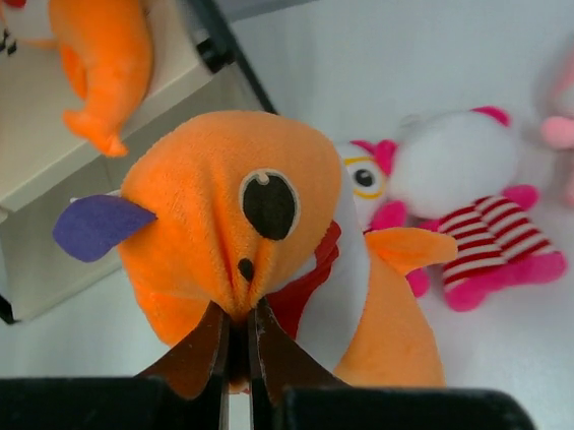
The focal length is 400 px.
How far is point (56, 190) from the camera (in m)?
0.628
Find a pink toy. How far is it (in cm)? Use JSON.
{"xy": [456, 163], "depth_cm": 37.3}
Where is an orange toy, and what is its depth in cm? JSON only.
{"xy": [233, 216], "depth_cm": 12.0}
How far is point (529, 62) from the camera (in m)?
0.435
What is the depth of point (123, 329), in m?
0.558
